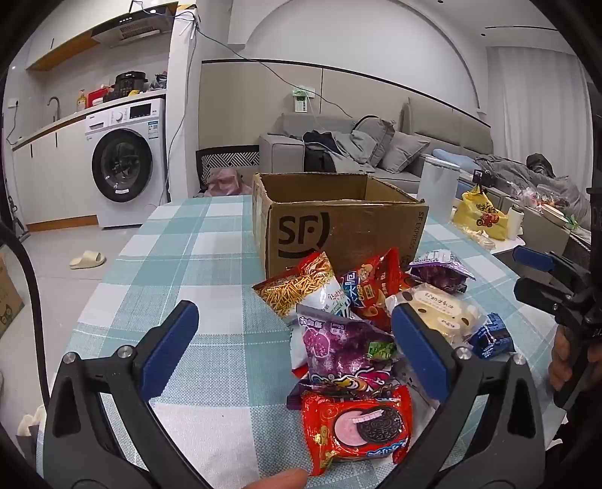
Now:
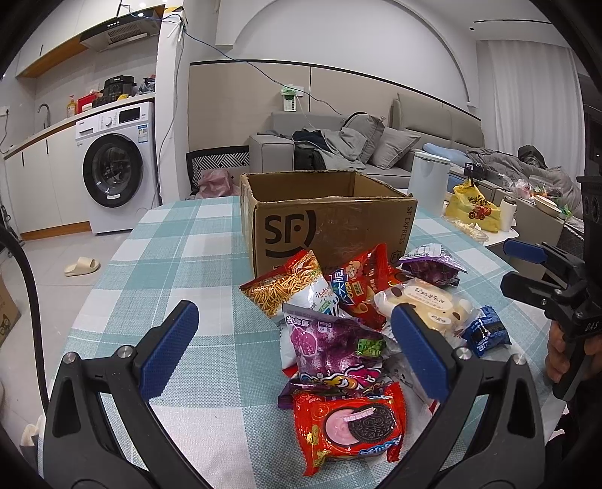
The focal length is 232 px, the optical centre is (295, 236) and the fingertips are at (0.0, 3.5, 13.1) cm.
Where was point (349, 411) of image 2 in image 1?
[358, 413]
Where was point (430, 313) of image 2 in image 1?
[440, 318]
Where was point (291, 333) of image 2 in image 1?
[304, 334]
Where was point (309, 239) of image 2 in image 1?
[322, 241]
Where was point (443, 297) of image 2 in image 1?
[452, 302]
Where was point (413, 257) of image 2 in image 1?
[423, 262]
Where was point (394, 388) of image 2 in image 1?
[401, 391]
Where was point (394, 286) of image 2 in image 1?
[405, 291]
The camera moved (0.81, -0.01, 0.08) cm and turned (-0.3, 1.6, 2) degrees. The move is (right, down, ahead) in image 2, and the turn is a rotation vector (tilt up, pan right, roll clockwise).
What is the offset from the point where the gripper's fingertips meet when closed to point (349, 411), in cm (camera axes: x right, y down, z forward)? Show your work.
In image 1: (358, 413)
Lens distortion: too large to triangulate
Depth by eye: about 13.7 cm
Right of the camera: about 4.2 cm
Down from the camera: about 13.5 cm
Offset = (right, down, depth) - fingertips = (4.2, 13.5, 13.7) - (0.0, 3.5, 13.1) = (4.2, 10.0, 0.6) cm
If I closed now, would that point be between the fingertips? no
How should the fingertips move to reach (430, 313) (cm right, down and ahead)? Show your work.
In image 1: (440, 318)
Lens distortion: too large to triangulate
Depth by eye: about 17.5 cm
Right of the camera: about 12.3 cm
Down from the camera: about 7.0 cm
Offset = (right, down, depth) - fingertips = (12.3, 7.0, 17.5) - (0.0, 3.5, 13.1) = (12.3, 3.5, 4.4) cm
If I closed now, would that point be between the fingertips? no
